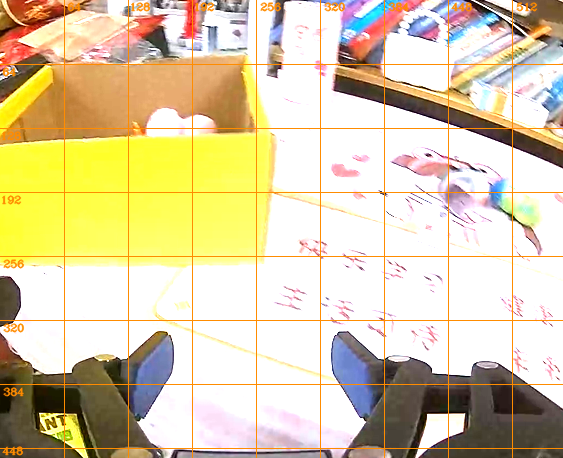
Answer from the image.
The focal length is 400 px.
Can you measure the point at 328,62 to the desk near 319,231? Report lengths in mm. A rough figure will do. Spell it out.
three hundred forty-eight millimetres

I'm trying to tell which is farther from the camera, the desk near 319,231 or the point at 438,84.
the point at 438,84

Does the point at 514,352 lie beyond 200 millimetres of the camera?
yes

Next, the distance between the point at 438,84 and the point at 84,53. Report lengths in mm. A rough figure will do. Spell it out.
six hundred sixty-six millimetres

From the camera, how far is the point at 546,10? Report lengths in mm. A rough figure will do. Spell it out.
five hundred ninety-eight millimetres

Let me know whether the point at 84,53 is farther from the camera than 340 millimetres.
yes

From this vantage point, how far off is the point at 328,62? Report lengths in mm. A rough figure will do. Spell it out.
six hundred five millimetres

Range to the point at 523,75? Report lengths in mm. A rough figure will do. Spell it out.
six hundred forty-two millimetres

